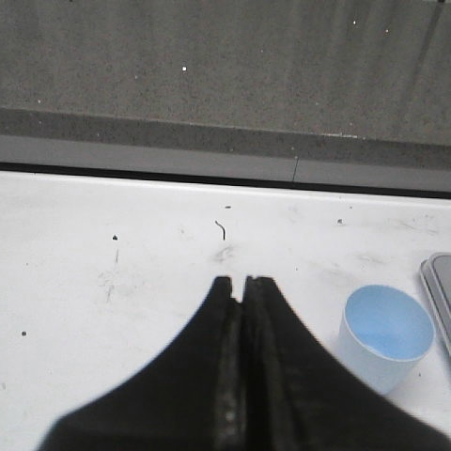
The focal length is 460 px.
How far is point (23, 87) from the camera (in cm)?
59.8
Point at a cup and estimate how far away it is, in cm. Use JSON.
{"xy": [386, 329], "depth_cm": 44.1}
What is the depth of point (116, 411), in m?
0.06
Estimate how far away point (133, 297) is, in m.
0.48
